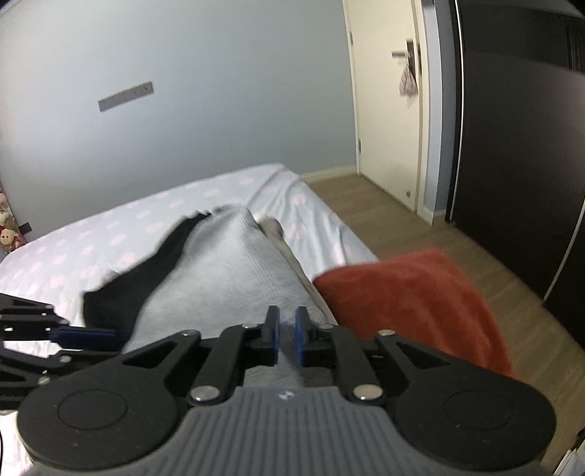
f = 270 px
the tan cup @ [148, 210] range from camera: No tan cup visible.
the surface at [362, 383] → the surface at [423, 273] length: 31.6 cm.
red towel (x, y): [411, 293]
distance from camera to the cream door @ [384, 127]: 163.3 cm.
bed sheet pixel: [107, 234]
